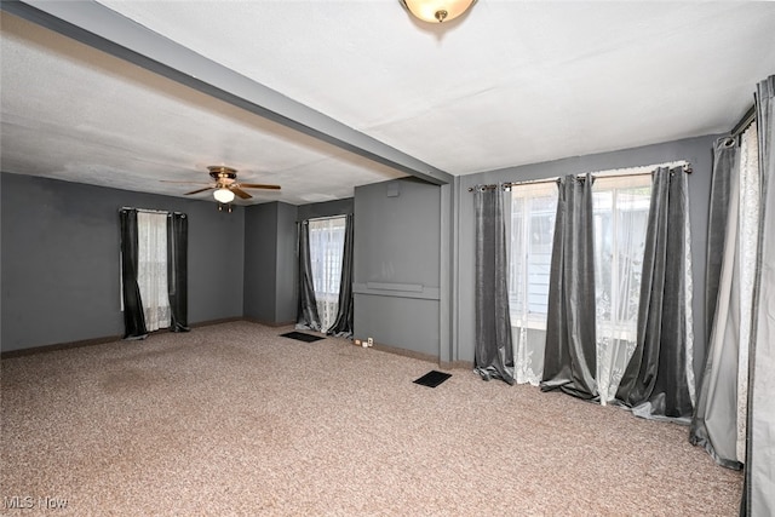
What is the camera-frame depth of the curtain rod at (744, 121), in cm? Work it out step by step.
Edges: (755, 105), (731, 135)
Physical span across the view ≈ 26.0 cm
Apparent span = √((755 - 731)² + (135 - 105)²) = 38 px
Focal length ≈ 330 px
Depth = focal length × physical span / apparent span = 330 × 26.0 / 38 = 225.8 cm
